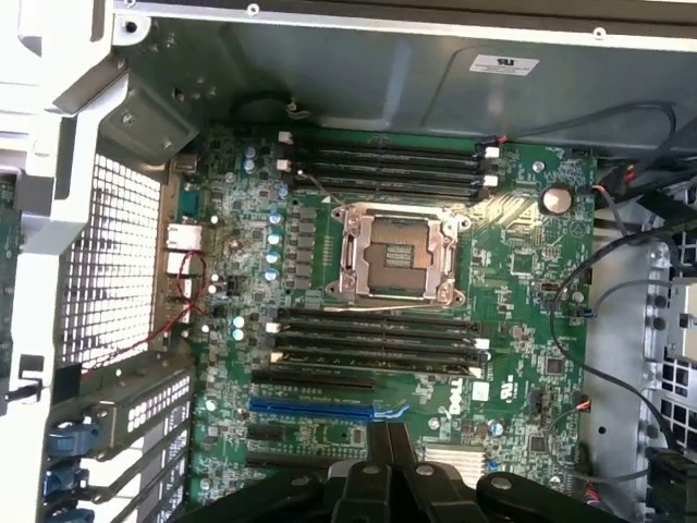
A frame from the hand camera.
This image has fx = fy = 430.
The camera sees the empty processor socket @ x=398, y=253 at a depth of 31.5 cm.
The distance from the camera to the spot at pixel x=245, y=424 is 31.7 cm.
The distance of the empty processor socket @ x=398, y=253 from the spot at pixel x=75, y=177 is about 20.5 cm.
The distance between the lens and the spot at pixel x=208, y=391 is 31.8 cm.
